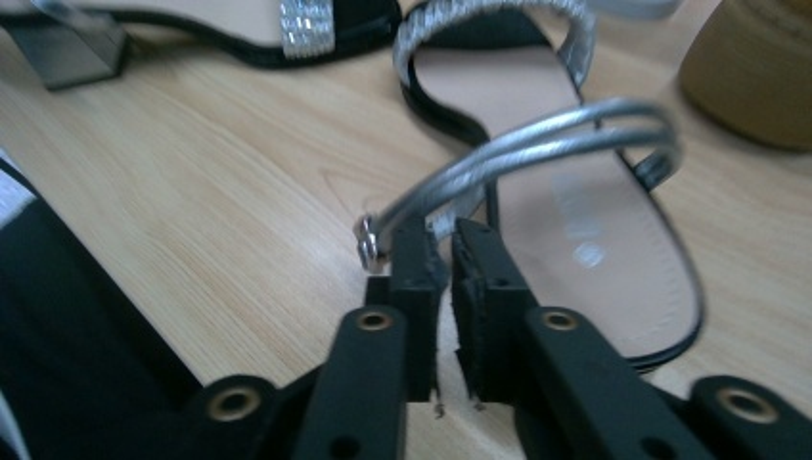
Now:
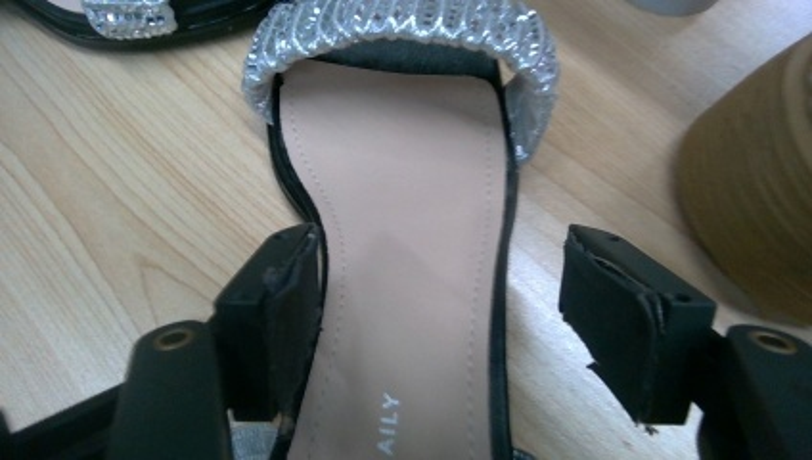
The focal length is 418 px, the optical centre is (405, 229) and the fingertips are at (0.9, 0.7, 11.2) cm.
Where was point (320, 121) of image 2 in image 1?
[443, 76]
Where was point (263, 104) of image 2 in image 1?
[404, 70]
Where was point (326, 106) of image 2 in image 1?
[444, 68]
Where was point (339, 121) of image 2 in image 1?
[456, 74]
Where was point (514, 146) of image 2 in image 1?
[573, 75]
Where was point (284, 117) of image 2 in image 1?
[420, 76]
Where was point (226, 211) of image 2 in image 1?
[381, 139]
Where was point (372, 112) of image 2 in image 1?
[475, 68]
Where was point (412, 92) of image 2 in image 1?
[498, 57]
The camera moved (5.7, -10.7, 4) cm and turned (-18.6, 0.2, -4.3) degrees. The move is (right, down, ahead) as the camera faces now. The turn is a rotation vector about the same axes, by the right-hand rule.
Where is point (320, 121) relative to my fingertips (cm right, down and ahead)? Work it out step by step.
Same point in image 1: (443, 76)
Lens distortion: small
Corrected for the turn = (443, 76) rotated by (18.6, -0.2, 4.3) degrees = (468, -101)
Shift in y = -101 − 121 = -222 px
Pixels from centre = -101 − 229 = -330 px
Depth = (focal length × move down − pixels from centre × move ahead) ÷ shift = (418 × (-10.7) − (-330) × 4) ÷ (-222) = (-4472.6 − (-1320)) ÷ (-222) = -3152.6 ÷ (-222) = 14.2 cm
Right of the camera = (x − centre x) × depth ÷ focal length = (320 − 405) × 14.2 ÷ 418 = -2.9 cm
Down from the camera = (y − centre y) × depth ÷ focal length = (121 − 229) × 14.2 ÷ 418 = -3.7 cm
From the fingertips = (right, down, depth) − fingertips = (-2.9, -3.7, 14.2) − (0.9, 0.7, 11.2) = (-3.8, -4.4, 3.0) cm
If I closed now, would that point be between the fingertips? no
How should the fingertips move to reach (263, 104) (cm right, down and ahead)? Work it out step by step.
Same point in image 1: (404, 70)
Lens distortion: small
Corrected for the turn = (404, 70) rotated by (18.6, -0.2, 4.3) degrees = (422, -114)
Shift in y = -114 − 104 = -218 px
Pixels from centre = -114 − 229 = -343 px
Depth = (focal length × move down − pixels from centre × move ahead) ÷ shift = (418 × (-10.7) − (-343) × 4) ÷ (-218) = (-4472.6 − (-1372)) ÷ (-218) = -3100.6 ÷ (-218) = 14.2 cm
Right of the camera = (x − centre x) × depth ÷ focal length = (263 − 405) × 14.2 ÷ 418 = -4.8 cm
Down from the camera = (y − centre y) × depth ÷ focal length = (104 − 229) × 14.2 ÷ 418 = -4.2 cm
From the fingertips = (right, down, depth) − fingertips = (-4.8, -4.2, 14.2) − (0.9, 0.7, 11.2) = (-5.7, -4.9, 3.0) cm
If I closed now, would that point be between the fingertips? no
